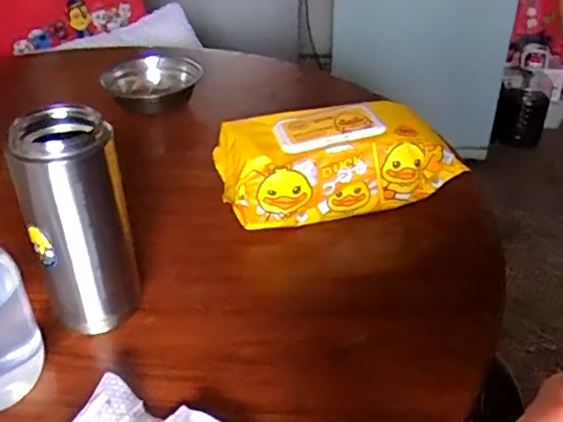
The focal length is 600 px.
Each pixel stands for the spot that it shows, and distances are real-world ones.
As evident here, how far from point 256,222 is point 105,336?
0.162 m

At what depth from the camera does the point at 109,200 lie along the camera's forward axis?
0.411 m

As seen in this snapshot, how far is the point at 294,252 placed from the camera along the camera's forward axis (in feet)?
1.703

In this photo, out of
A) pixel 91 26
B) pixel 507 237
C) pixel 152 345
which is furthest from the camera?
pixel 507 237

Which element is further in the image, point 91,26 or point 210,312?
point 91,26

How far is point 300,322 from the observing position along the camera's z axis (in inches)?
17.43

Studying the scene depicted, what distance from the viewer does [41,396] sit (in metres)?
0.398

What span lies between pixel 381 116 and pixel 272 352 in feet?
0.856

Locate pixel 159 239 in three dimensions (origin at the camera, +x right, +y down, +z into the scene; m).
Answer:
(-0.106, 0.025, 0.523)

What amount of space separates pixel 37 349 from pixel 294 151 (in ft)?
0.848

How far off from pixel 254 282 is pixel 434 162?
0.661ft

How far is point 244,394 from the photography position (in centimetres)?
39.1

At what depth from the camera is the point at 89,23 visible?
112.3cm

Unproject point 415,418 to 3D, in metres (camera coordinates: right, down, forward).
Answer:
(0.083, 0.128, 0.372)

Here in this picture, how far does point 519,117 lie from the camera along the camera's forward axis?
215.9 cm

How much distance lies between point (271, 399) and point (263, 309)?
0.082m

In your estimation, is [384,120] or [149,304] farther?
[384,120]

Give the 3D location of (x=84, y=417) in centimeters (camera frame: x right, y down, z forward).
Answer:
(-11.8, 12.4, 36.2)

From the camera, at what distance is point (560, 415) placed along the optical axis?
0.205 m

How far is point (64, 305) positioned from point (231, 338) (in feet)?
0.399

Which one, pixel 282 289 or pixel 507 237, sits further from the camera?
pixel 507 237

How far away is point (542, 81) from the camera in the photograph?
2114 millimetres

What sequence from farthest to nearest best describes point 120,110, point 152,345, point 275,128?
1. point 120,110
2. point 275,128
3. point 152,345
